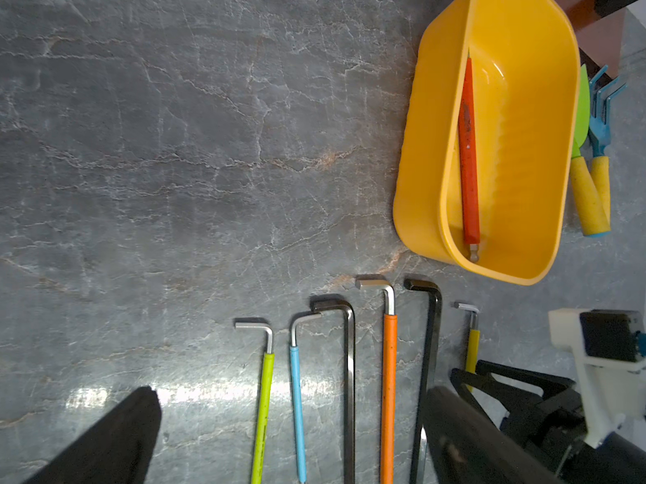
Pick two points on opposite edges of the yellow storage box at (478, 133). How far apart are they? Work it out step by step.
True size ~ 16.2 cm
Edges: (406, 123), (571, 147)
Size in pixels = sqrt((571 - 406)**2 + (147 - 123)**2) = 167 px
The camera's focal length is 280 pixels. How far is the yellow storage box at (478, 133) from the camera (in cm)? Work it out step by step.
Distance from the camera = focal length * true size / size in pixels = 280 * 16.2 / 167 = 27.2 cm
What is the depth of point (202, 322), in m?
0.20
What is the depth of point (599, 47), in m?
0.39
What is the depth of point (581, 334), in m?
0.21
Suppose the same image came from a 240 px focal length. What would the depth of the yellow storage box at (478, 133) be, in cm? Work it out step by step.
Distance from the camera = focal length * true size / size in pixels = 240 * 16.2 / 167 = 23.3 cm
